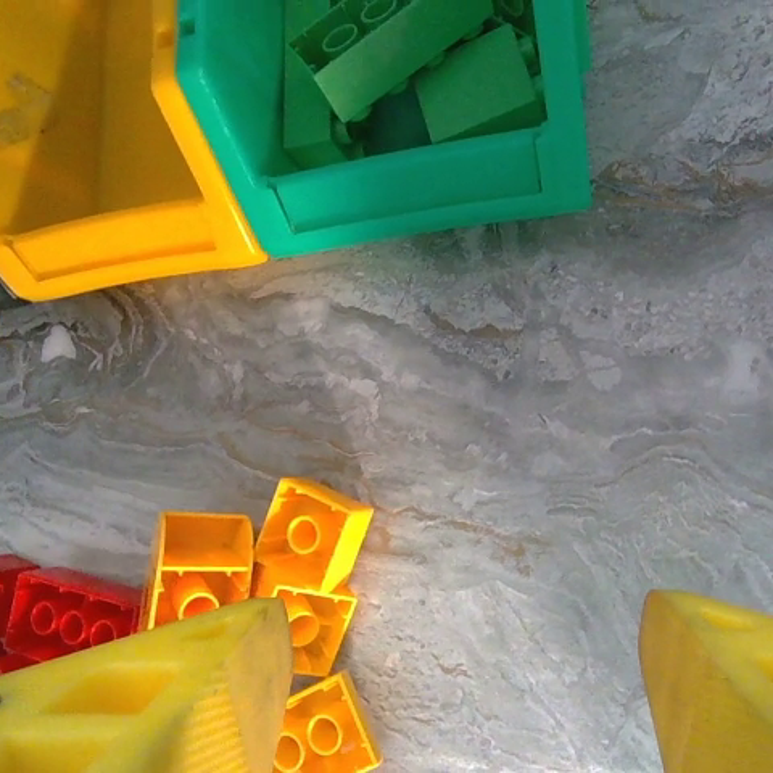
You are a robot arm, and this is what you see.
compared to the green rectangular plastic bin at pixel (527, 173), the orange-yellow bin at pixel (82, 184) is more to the left in this shot.
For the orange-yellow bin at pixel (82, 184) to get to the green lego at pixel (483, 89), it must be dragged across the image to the right.
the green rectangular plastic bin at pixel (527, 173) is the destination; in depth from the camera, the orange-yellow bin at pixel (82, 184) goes closer
